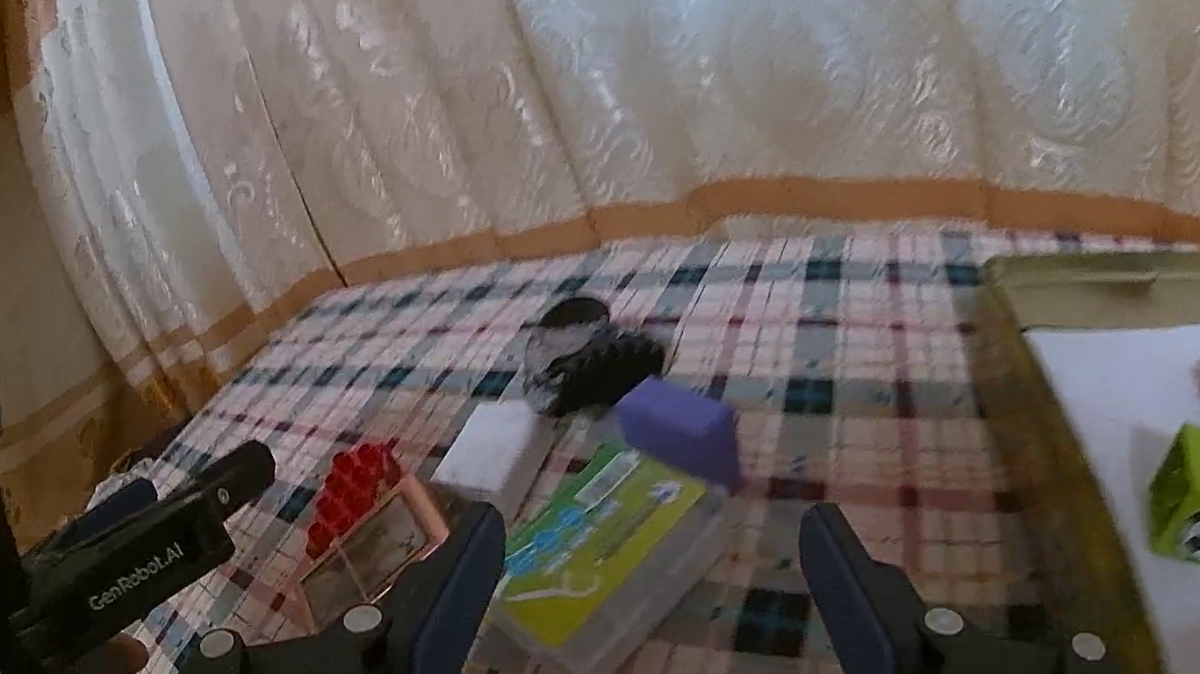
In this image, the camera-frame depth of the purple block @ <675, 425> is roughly 175 millimeters.
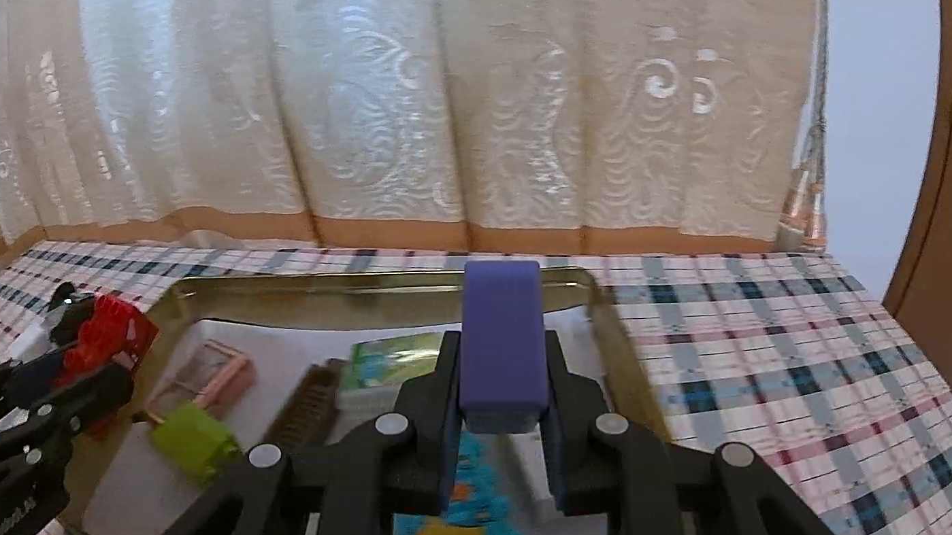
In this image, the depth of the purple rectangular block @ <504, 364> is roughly 91 millimeters.
